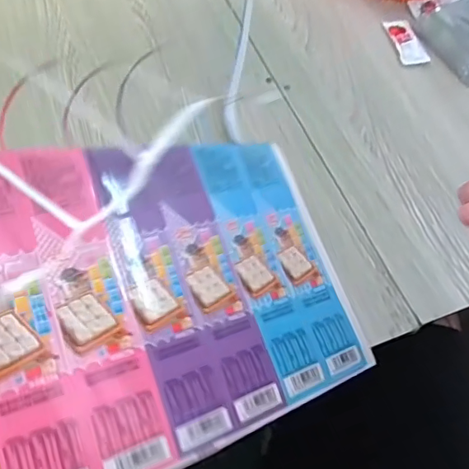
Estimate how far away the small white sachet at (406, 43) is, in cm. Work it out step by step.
Opposite edges: (395, 20), (418, 66)
Real size ≈ 4.9 cm
Apparent size = √((418 - 395)² + (66 - 20)²) = 51 px
Focal length ≈ 510 px
Depth = focal length · real size / apparent size = 510 · 4.9 / 51 = 49.0 cm
